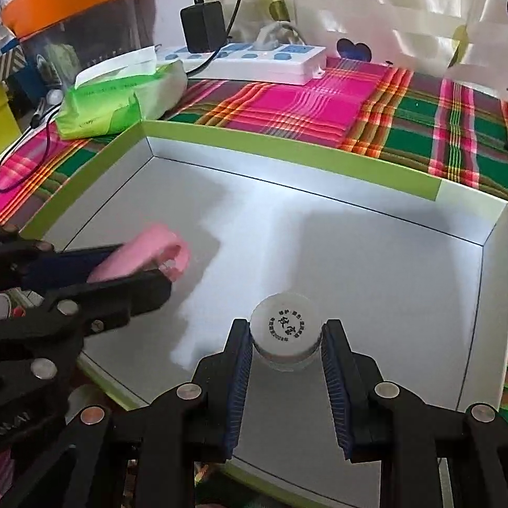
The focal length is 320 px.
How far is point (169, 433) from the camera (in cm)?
6.3
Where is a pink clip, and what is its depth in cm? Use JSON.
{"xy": [158, 246], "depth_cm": 12.7}
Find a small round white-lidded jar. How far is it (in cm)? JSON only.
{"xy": [286, 326], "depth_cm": 11.5}
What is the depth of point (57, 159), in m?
0.262
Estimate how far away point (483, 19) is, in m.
0.223
